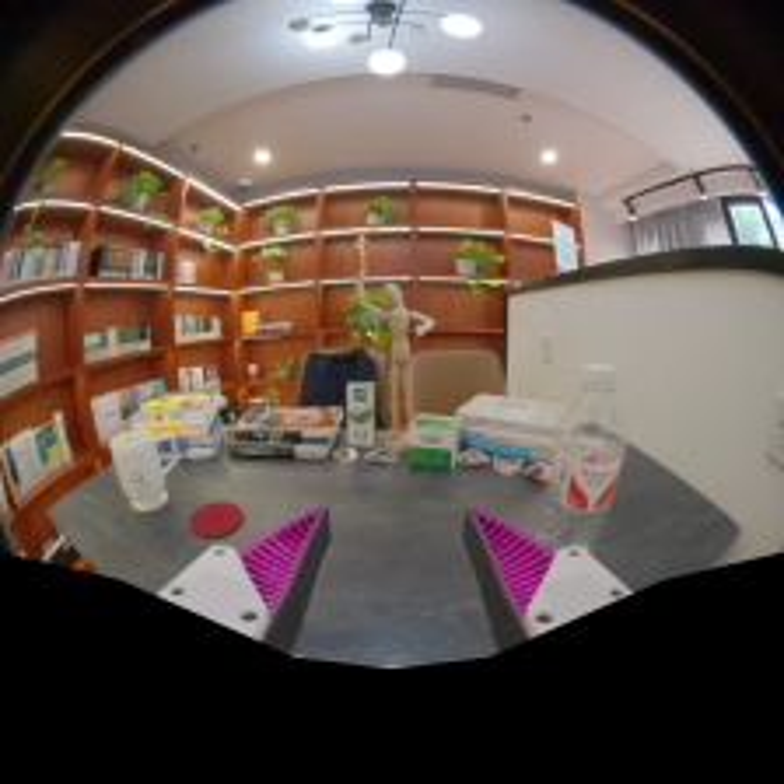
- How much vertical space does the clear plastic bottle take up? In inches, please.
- 8.5 inches
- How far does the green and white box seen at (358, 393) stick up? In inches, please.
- 5.0 inches
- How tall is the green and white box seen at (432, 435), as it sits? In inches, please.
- 3.0 inches
